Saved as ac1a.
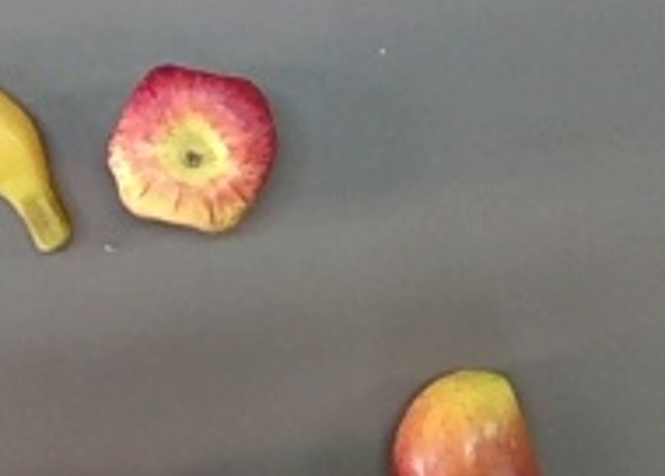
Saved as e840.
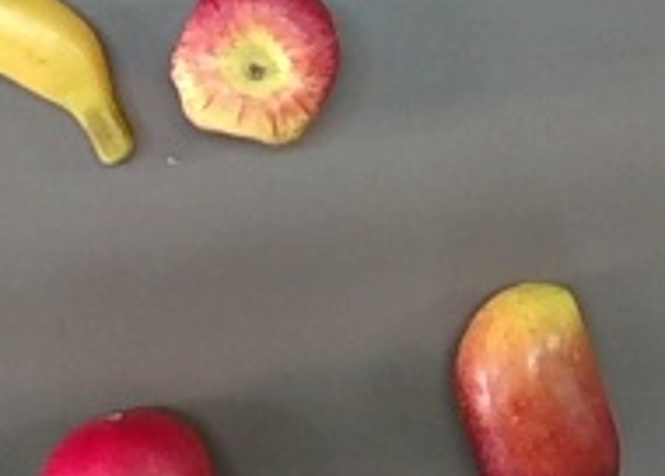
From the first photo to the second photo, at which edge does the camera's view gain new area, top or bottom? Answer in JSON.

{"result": "bottom"}

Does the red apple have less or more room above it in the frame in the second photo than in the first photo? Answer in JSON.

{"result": "less"}

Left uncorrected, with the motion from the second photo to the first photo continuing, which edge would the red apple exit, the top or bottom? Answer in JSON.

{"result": "bottom"}

